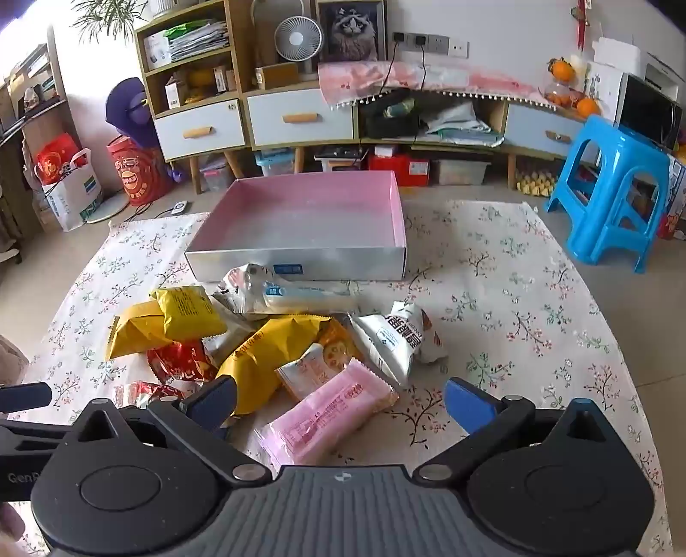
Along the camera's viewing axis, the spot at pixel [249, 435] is 23.5 centimeters out.
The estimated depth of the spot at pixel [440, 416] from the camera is 24.4 centimeters.
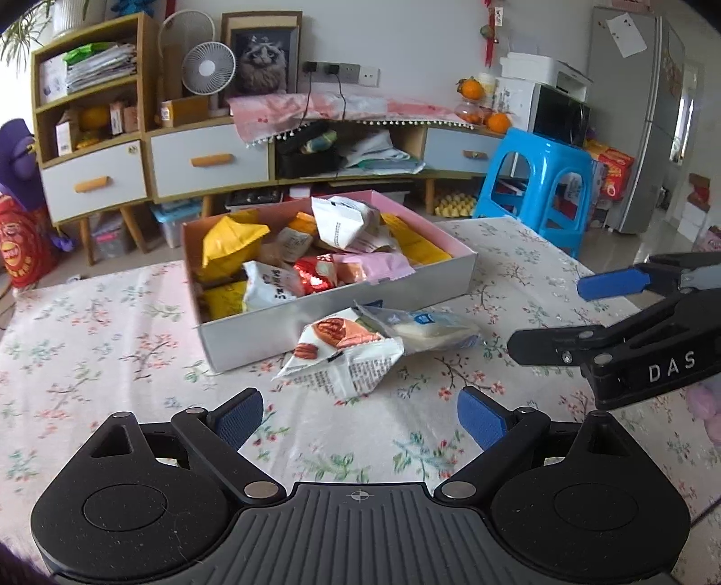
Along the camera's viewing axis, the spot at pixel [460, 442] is 19.5 centimeters out.
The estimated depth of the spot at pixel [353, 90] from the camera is 110.8 centimeters.
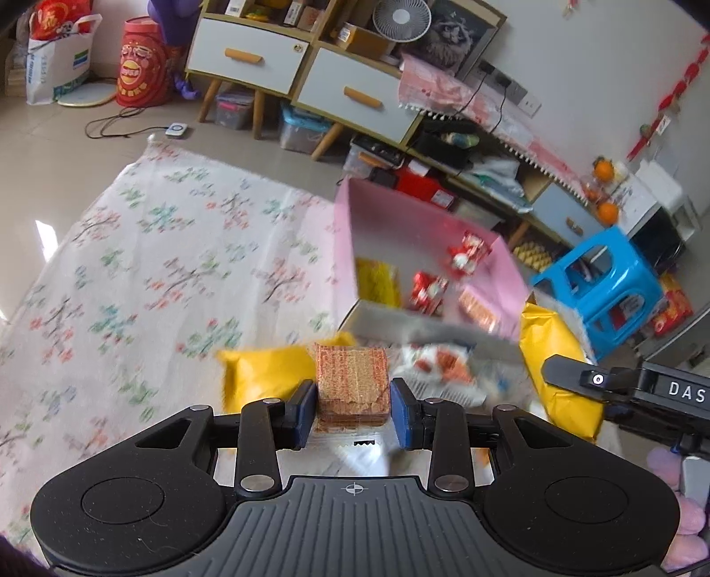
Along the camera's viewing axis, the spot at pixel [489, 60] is 90.3 centimeters out.
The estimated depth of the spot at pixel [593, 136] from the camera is 103.4 centimeters.
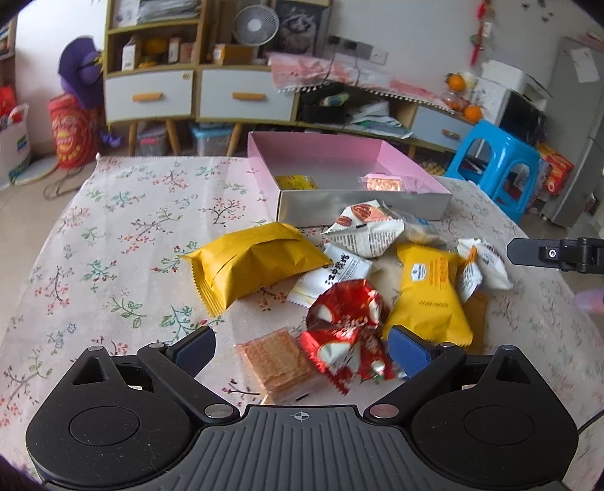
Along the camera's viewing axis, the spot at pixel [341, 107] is 100.5 centimeters out.
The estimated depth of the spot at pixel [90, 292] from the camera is 19.6 centimeters.
